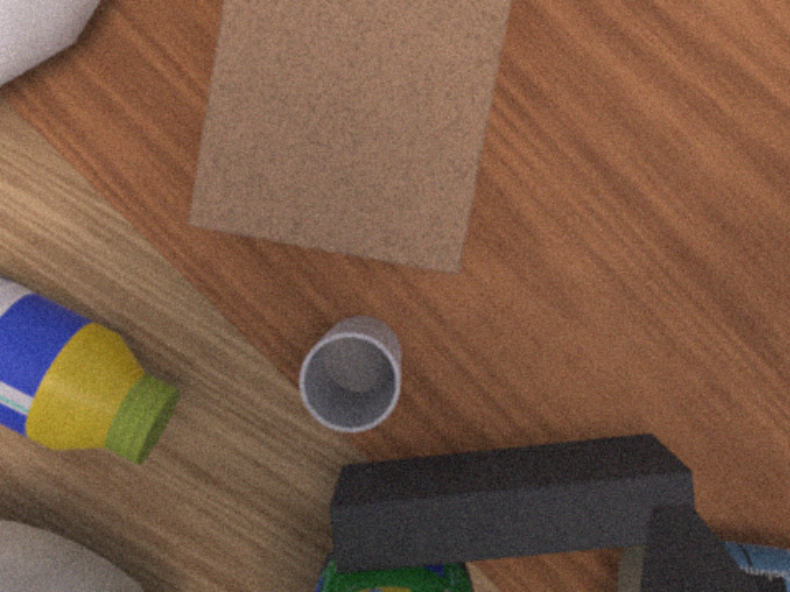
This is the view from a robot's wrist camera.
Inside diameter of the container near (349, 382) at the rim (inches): 1.1
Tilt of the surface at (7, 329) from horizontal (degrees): 36
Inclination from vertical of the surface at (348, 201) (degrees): 90
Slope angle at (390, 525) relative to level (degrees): 0
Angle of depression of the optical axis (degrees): 85
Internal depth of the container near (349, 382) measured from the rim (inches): 2.0
